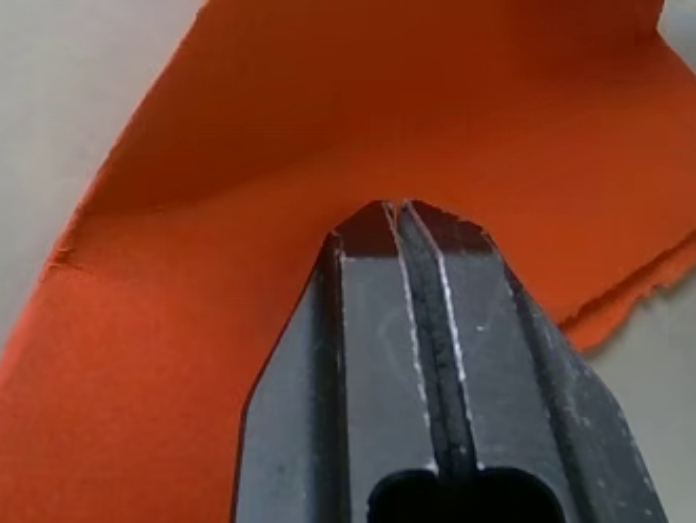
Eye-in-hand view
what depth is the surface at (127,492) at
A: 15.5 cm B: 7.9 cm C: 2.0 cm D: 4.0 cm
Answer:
B: 7.9 cm
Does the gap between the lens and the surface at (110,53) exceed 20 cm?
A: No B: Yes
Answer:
A: No
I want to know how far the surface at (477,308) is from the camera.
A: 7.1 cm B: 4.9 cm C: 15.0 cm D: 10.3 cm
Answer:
A: 7.1 cm
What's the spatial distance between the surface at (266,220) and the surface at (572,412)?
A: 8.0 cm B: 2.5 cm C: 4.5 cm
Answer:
C: 4.5 cm
